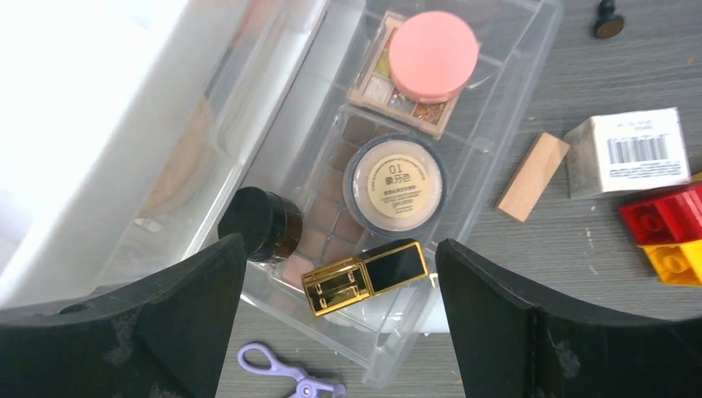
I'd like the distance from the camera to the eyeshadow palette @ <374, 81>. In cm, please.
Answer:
25.1 centimeters
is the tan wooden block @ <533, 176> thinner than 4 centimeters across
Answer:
yep
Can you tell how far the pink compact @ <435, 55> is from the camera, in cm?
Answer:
22.1 centimeters
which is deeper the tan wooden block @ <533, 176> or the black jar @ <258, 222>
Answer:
the tan wooden block
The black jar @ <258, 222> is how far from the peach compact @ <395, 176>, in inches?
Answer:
3.4 inches
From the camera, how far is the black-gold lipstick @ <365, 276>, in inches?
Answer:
8.4 inches
